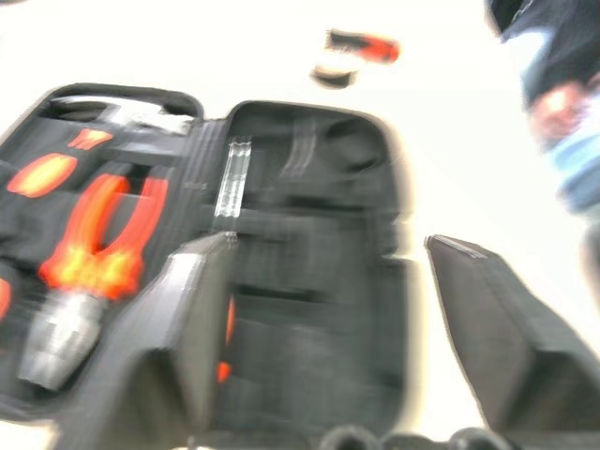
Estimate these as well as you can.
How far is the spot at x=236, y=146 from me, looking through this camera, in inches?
Approximately 11 inches.
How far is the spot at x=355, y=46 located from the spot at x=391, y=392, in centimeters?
35 centimeters
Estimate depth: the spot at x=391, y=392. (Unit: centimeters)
Roughly 18 centimeters from the viewpoint.
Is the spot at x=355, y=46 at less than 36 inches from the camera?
yes
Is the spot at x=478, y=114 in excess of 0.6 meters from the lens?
no
